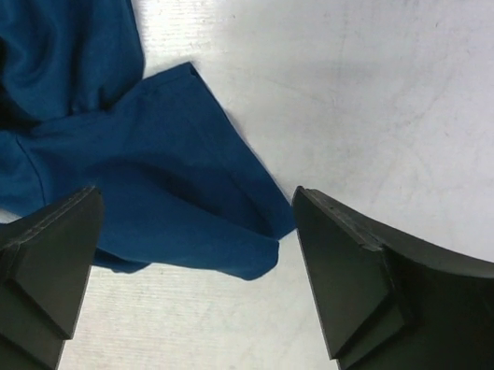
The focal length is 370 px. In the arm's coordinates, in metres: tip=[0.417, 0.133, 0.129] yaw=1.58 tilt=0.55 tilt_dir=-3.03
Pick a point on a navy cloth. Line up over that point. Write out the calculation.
Navy cloth: at (28, 104)
Where the gripper would land: (204, 119)
Offset right in the image ≈ -0.106 m
Offset up in the image ≈ 0.017 m
Image right, in the arm's axes = (cos(yaw), sin(yaw)) = (cos(1.58), sin(1.58)) = (-0.009, 1.000)
Image up, in the arm's axes = (-sin(yaw), cos(yaw)) = (-1.000, -0.009)
Move = offset right * image right + offset up * image up = -0.106 * (-0.009, 1.000) + 0.017 * (-1.000, -0.009) = (-0.016, -0.106) m
New position = tip + move = (0.417, 0.133) + (-0.016, -0.106) = (0.401, 0.027) m
Length of the move = sqrt((-0.016)^2 + (-0.106)^2) = 0.107 m
Lined up to begin with (within 0.02 m)? 0.107 >= 0.02, so no
